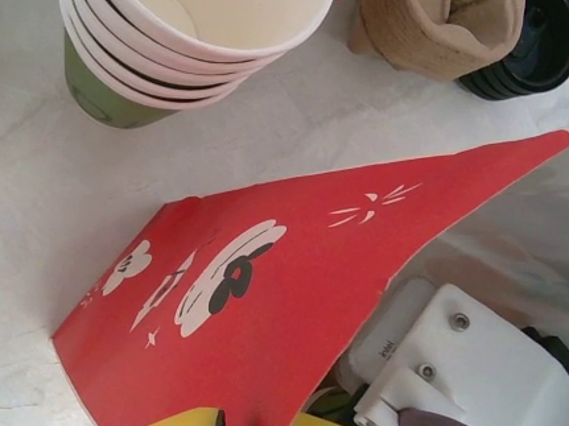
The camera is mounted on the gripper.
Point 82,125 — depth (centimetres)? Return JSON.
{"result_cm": 30.7}
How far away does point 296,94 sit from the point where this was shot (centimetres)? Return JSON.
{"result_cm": 38.3}
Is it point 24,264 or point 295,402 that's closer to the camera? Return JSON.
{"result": "point 295,402"}
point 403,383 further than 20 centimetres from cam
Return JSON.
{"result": false}
